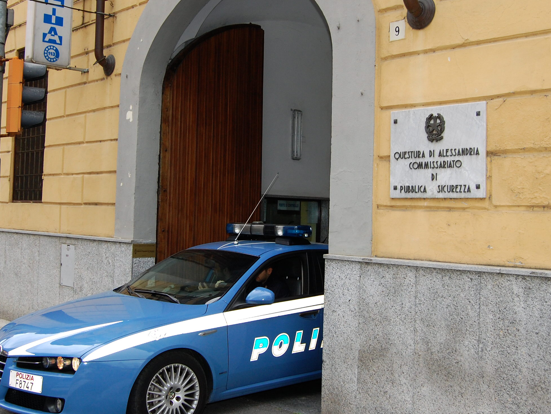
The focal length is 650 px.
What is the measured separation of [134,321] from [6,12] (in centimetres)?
460

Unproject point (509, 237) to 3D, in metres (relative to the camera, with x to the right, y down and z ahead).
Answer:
(1.71, 0.22, 4.82)

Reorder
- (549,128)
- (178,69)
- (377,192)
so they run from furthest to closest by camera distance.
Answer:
(178,69) → (377,192) → (549,128)

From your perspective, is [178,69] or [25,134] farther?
[25,134]

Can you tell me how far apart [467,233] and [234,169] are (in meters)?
4.99

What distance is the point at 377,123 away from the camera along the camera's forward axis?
18.5 feet

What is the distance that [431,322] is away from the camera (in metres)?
5.12

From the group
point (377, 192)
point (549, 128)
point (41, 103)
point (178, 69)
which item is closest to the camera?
point (549, 128)

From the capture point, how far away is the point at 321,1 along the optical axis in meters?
6.17

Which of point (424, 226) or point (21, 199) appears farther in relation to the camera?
point (21, 199)

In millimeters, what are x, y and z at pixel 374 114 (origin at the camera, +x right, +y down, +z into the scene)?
(858, -805, 5653)

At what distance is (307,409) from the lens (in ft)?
19.9

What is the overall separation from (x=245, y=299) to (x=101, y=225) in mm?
3638

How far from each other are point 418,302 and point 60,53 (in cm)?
618

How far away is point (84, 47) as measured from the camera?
9.26 meters

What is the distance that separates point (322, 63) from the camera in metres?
11.4

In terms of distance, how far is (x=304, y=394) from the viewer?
21.6 feet

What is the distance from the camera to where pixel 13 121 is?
708cm

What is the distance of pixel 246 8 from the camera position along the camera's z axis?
909 centimetres

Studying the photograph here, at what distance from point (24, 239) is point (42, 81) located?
2597 millimetres

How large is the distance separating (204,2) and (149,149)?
1.98m

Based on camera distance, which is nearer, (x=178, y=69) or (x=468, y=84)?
(x=468, y=84)

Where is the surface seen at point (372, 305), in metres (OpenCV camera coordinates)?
(0.81, 0.82, 5.48)
